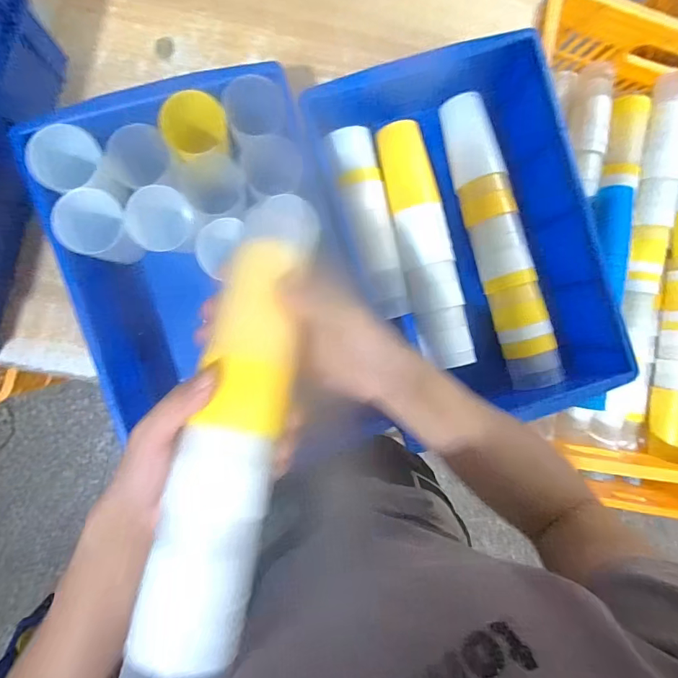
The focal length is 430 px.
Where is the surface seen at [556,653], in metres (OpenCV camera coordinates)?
(0.104, 0.150, 0.204)

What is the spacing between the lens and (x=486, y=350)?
0.548 metres

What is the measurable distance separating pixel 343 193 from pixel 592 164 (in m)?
0.461

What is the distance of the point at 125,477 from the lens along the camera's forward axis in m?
0.260

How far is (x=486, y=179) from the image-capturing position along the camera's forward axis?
51.7 centimetres

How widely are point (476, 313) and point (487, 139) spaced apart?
209 millimetres

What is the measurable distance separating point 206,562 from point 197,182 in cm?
35.7

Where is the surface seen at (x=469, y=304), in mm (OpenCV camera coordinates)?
(169, -45, 550)

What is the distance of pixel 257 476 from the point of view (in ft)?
0.871

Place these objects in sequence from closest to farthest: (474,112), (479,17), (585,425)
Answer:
(474,112)
(479,17)
(585,425)

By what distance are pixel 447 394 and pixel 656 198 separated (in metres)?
0.607

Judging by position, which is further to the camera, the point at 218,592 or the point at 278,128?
the point at 278,128

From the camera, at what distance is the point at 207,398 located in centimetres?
24.9

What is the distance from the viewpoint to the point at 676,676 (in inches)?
7.51

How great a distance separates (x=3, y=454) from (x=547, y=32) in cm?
153.7

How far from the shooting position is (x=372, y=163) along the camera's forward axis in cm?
50.7

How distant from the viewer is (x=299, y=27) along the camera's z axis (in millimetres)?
566

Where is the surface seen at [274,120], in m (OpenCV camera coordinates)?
(-0.068, -0.231, 0.452)

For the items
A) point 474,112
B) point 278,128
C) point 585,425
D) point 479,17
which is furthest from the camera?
point 585,425

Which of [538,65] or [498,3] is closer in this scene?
[538,65]

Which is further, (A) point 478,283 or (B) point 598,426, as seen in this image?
(B) point 598,426

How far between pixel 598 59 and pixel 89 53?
2.460 feet

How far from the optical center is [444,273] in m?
0.512
